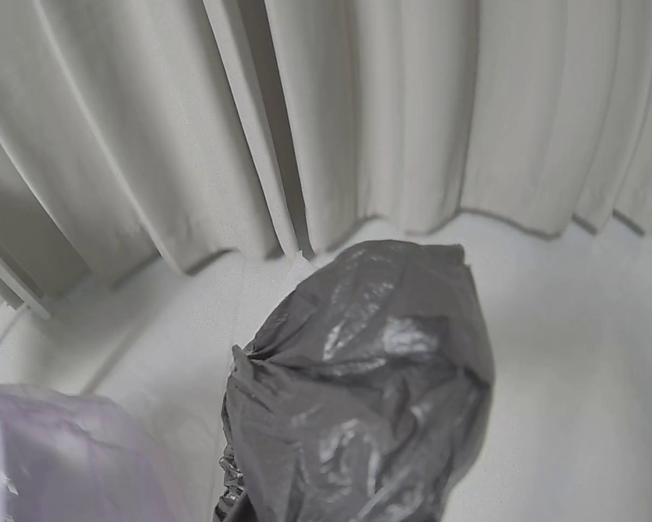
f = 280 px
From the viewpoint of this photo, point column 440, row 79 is 0.348 m away.
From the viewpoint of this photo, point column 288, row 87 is 0.332 m away.
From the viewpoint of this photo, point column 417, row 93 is 0.365 m away.
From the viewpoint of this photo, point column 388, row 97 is 0.386 m away.
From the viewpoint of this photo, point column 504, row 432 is 0.263 m away.
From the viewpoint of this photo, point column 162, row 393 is 0.341 m away.
